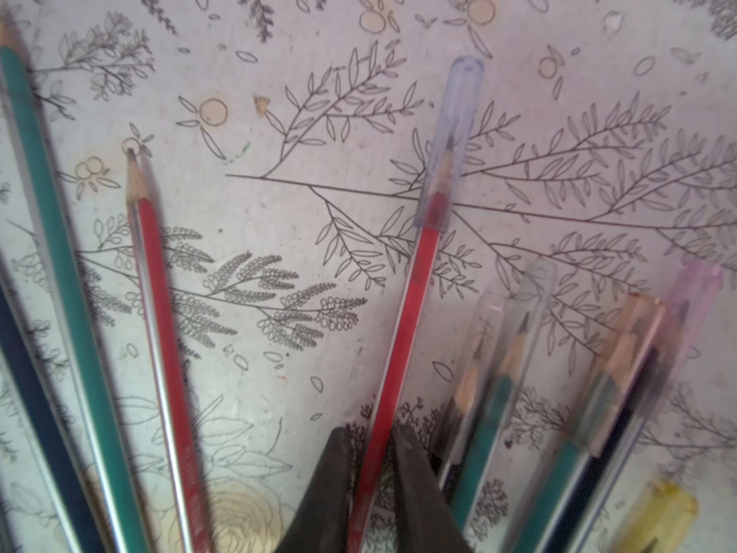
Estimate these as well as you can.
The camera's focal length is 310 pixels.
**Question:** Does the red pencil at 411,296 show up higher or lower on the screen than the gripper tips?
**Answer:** Higher.

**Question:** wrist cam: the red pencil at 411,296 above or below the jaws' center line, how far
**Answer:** Up: 3.8 cm.

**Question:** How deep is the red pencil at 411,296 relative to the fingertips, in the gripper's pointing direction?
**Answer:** 2.1 cm.

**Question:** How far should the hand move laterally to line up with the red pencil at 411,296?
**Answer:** Right: 1.2 cm.

